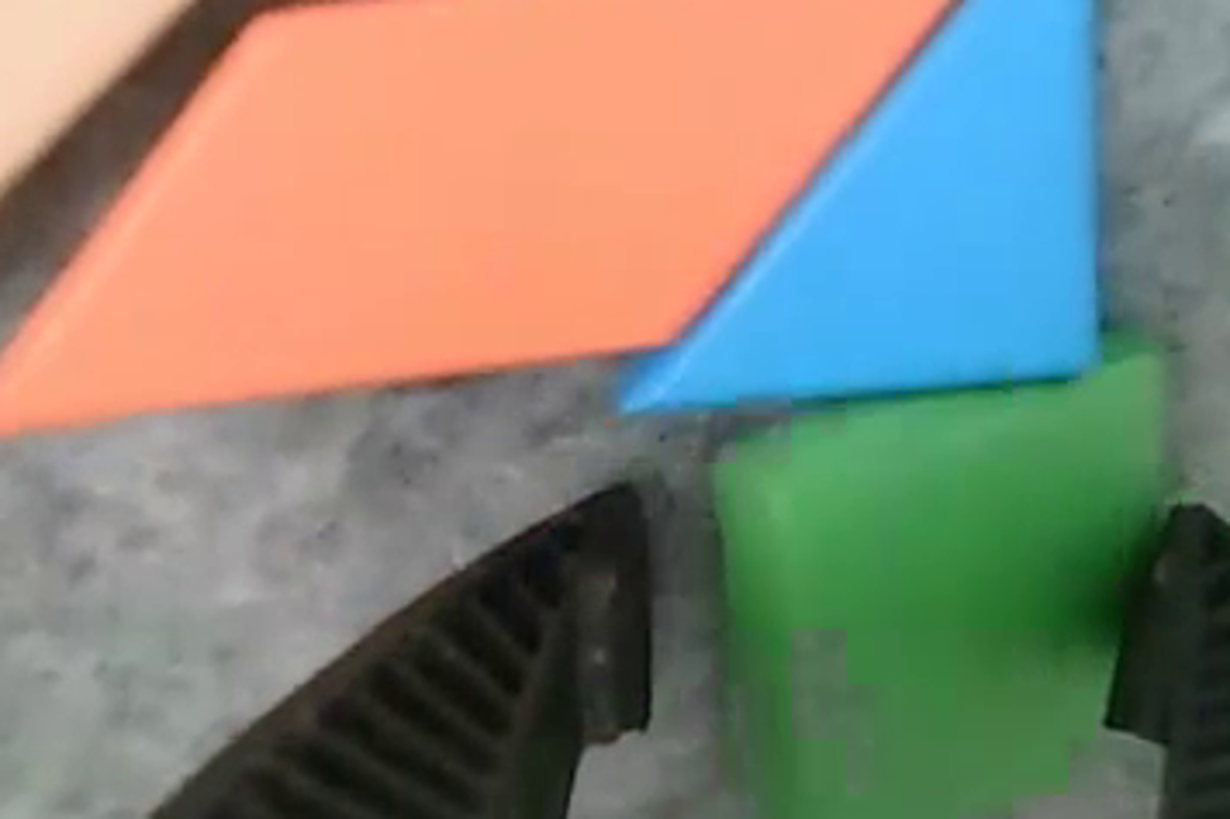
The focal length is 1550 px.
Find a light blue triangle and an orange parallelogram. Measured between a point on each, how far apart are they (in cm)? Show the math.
Light blue triangle: pixel (941, 212), depth ~ 10.7 cm
Orange parallelogram: pixel (478, 226), depth ~ 10.3 cm
Offset across the image ~ 3.1 cm
Depth offset = 10.7 - 10.3 = 0.4 cm
Straight-line distance = sqrt(offset across the image**2 + depth offset**2) = sqrt(3.1**2 + 0.4**2) = 3.1 cm
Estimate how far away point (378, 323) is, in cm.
10.4
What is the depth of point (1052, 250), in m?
0.109
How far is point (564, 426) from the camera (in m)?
0.118
